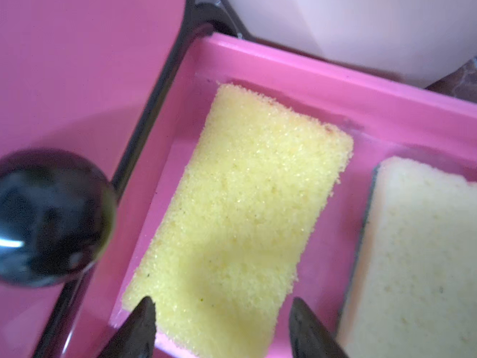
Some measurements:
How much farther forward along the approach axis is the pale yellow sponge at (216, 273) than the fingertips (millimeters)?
18mm
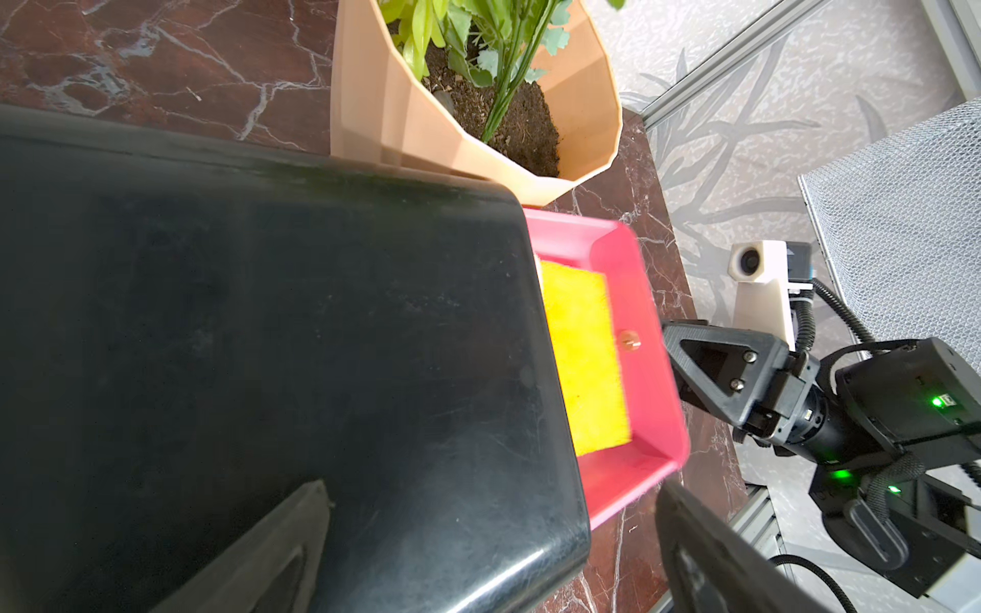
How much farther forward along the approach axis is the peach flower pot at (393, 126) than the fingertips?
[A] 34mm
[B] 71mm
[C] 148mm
C
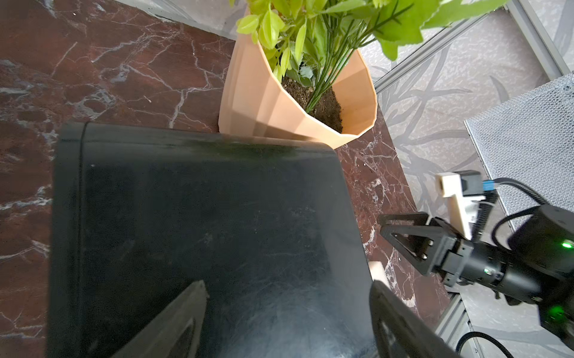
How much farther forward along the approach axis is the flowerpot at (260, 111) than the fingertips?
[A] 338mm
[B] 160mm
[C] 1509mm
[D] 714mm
B
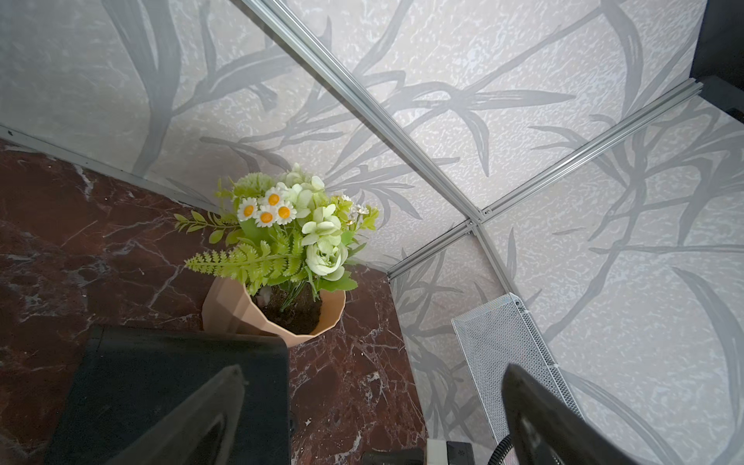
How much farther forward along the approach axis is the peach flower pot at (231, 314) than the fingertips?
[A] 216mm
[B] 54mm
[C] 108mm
A
